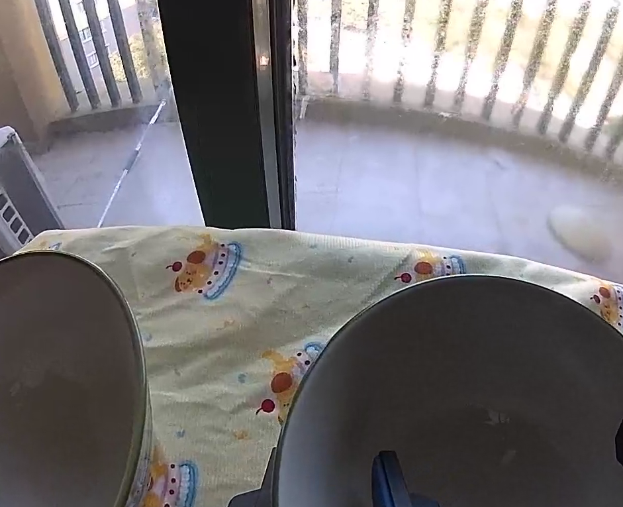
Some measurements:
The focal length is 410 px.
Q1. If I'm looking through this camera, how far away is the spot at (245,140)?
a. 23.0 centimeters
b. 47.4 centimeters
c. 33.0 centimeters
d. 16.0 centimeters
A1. c. 33.0 centimeters

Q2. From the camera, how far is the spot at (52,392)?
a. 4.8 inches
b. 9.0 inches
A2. a. 4.8 inches

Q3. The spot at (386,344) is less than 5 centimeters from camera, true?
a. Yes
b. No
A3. b. No

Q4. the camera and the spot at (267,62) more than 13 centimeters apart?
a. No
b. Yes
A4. b. Yes

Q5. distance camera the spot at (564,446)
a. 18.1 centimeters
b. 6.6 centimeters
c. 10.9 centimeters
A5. c. 10.9 centimeters

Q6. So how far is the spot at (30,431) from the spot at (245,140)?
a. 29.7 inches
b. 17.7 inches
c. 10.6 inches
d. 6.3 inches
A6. c. 10.6 inches

